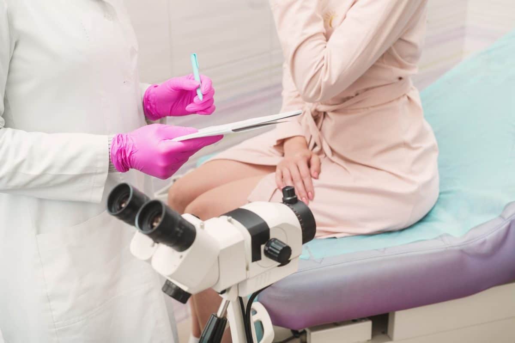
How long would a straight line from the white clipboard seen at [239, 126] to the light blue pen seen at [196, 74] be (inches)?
14.3
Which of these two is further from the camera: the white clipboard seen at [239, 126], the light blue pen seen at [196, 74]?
light blue pen
